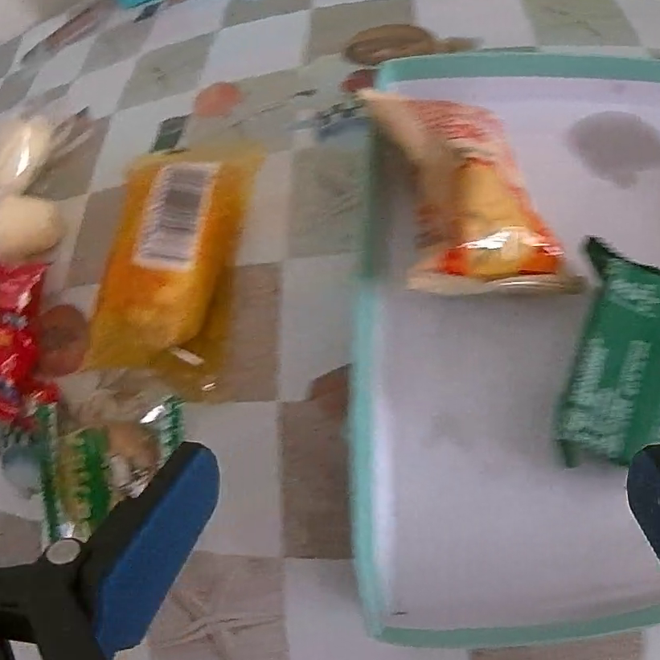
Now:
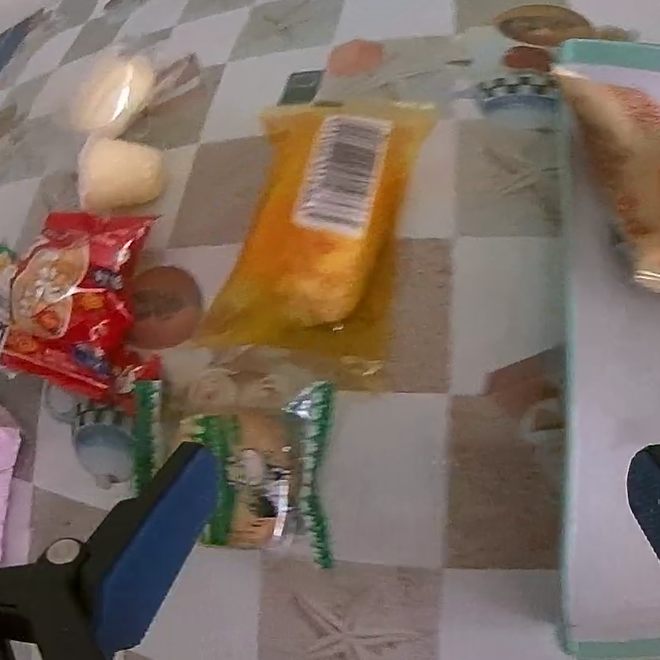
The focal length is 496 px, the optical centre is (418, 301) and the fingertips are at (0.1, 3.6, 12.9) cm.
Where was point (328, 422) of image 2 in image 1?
[178, 430]
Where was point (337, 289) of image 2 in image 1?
[171, 317]
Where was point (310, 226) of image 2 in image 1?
[147, 265]
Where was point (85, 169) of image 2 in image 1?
out of view
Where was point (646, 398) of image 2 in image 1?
[461, 396]
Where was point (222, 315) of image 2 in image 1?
[95, 345]
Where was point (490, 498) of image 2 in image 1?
[319, 493]
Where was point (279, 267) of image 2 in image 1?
[125, 302]
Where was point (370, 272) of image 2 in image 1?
[208, 298]
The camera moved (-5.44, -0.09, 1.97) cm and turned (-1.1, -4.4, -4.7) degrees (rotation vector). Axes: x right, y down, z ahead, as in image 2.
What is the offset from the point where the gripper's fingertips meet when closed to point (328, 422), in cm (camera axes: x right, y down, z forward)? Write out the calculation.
Same point in image 1: (178, 430)
Lens distortion: too large to triangulate
Estimated depth ≈ 17.0 cm
Right of the camera ≈ -3.2 cm
Down from the camera ≈ 4.3 cm
From the fingertips = (right, down, depth) - fingertips = (-3.2, 4.3, 17.0) - (0.1, 3.6, 12.9) = (-3.3, 0.7, 4.1) cm
Between the fingers? no
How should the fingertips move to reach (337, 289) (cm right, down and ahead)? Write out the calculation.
Same point in image 1: (171, 317)
Lens distortion: too large to triangulate
Estimated depth ≈ 16.1 cm
Right of the camera = (x - centre x) · depth / focal length = (337 - 418) · 16.1 / 496 = -2.6 cm
Down from the camera = (y - centre y) · depth / focal length = (289 - 301) · 16.1 / 496 = -0.4 cm
From the fingertips = (right, down, depth) - fingertips = (-2.6, -0.4, 16.1) - (0.1, 3.6, 12.9) = (-2.7, -4.0, 3.2) cm
Between the fingers? no
